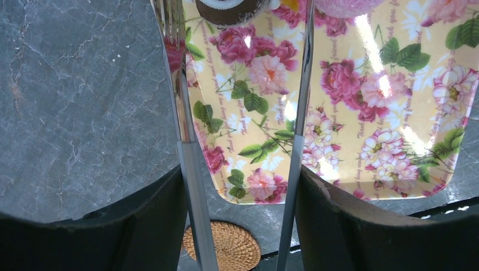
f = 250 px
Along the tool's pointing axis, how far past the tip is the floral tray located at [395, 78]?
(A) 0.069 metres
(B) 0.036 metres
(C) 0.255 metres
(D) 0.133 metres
(A)
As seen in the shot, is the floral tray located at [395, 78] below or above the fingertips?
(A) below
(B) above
(B)
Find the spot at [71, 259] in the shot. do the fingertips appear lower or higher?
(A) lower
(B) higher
(B)
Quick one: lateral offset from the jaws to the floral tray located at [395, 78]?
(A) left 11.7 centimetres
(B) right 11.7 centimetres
(B)
